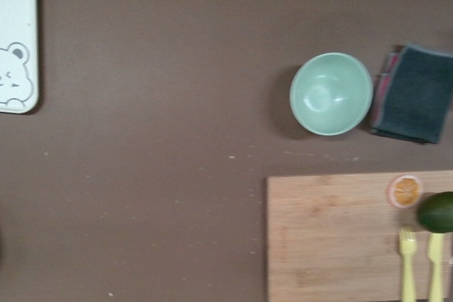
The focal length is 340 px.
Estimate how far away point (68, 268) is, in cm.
62.0
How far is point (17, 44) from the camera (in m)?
0.536
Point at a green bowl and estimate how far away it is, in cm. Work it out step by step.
Location: (331, 91)
Endpoints: (290, 94), (371, 94)
Size in pixels = 371 - 290 = 81 px
Real size ≈ 11.9 cm
Depth = focal length × real size / size in pixels = 340 × 11.9 / 81 = 50.0 cm
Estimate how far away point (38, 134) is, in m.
0.570
